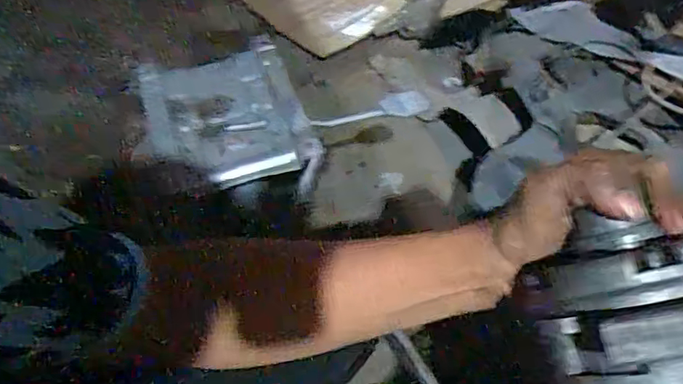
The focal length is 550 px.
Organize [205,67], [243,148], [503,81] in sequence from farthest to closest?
[503,81], [205,67], [243,148]

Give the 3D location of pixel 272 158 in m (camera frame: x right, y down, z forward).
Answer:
(-0.078, -0.038, 0.621)

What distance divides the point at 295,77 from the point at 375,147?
293 millimetres

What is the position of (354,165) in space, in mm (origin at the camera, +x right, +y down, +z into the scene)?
(26, -54, 1131)

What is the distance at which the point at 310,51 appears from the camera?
53.01 inches

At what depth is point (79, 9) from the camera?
64.8 cm

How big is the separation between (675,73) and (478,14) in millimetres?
449

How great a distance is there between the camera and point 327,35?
1341mm

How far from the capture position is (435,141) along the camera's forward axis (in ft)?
3.672

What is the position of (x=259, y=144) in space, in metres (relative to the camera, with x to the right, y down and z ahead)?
(-0.095, -0.056, 0.638)

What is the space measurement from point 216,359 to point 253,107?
0.375 meters

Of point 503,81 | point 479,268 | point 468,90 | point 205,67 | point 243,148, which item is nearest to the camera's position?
point 479,268

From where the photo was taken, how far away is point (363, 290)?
0.356m

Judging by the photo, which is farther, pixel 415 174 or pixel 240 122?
pixel 415 174

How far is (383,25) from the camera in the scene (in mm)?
1350

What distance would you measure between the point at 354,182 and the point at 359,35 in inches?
16.63

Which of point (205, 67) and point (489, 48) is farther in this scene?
point (489, 48)

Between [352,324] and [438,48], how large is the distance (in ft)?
3.419

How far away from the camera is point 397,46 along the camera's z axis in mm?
1345

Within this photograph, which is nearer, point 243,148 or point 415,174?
point 243,148

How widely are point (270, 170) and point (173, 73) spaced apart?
0.202 meters

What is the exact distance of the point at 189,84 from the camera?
689 mm

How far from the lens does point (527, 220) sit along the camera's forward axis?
0.305 metres
